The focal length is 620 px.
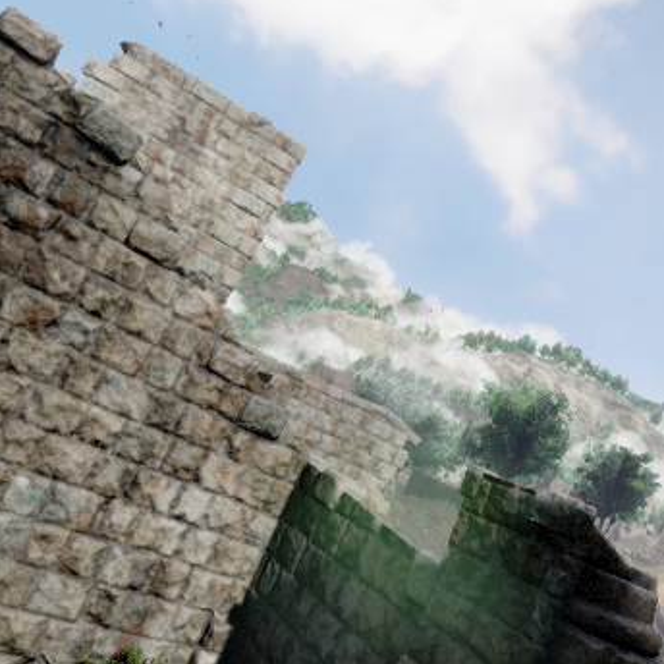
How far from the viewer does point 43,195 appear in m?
7.71

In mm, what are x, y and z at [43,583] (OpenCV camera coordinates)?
(-3328, 2927, 7872)

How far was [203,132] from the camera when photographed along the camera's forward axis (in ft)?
44.0

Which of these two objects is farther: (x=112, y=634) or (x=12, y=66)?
(x=112, y=634)

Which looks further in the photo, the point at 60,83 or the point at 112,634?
the point at 112,634

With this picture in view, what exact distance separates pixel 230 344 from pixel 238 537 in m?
2.70

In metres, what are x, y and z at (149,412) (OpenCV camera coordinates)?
(-2.30, 1.01, 8.37)

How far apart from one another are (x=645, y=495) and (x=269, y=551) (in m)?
50.9

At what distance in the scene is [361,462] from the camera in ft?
51.1

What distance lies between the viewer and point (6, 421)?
25.0ft

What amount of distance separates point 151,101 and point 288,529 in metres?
9.18

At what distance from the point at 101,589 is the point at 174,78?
996 cm

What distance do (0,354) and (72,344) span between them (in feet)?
2.40

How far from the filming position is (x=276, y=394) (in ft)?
49.0

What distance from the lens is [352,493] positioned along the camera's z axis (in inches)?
328

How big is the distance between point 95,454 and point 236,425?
1.80 metres

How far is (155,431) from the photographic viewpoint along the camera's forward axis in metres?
8.41

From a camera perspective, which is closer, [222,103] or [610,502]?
[222,103]

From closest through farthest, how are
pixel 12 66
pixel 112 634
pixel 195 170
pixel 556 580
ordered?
pixel 556 580
pixel 12 66
pixel 112 634
pixel 195 170

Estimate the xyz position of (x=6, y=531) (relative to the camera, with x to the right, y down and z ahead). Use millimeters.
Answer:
(-3655, 2251, 7669)

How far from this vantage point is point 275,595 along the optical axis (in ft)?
27.8

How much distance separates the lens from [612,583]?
15.2 ft

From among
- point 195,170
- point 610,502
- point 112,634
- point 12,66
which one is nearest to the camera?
point 12,66
